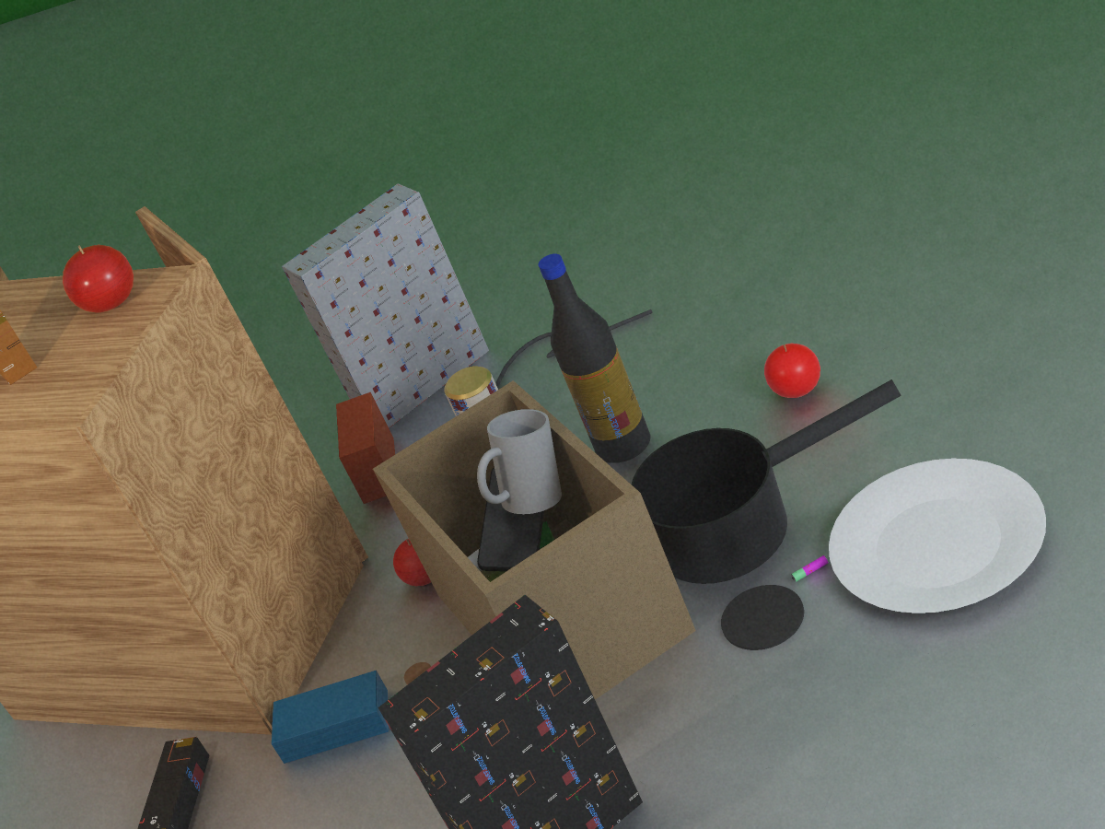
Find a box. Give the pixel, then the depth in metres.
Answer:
(329, 717), 2.077 metres

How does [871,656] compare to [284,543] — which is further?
[284,543]

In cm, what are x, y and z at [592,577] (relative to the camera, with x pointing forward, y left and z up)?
(193.3, -4.3, -17.6)

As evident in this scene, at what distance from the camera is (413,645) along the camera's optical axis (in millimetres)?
2181

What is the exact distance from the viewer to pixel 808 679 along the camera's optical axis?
1935mm

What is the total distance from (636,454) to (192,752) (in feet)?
2.194

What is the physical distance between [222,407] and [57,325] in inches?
8.13

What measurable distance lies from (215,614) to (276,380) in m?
0.747

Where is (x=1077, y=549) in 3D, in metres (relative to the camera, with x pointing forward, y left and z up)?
(1.951, -0.573, -0.147)

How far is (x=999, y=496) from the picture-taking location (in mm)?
2035

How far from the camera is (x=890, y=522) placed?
2.069 m

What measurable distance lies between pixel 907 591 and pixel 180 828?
2.848ft

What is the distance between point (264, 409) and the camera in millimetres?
2143

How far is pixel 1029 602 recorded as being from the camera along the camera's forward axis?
6.284 feet

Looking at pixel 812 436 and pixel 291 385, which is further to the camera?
pixel 291 385

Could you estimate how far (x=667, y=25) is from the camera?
10.543 feet

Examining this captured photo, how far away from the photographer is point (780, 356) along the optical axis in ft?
7.454

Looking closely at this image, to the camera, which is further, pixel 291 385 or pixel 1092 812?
pixel 291 385
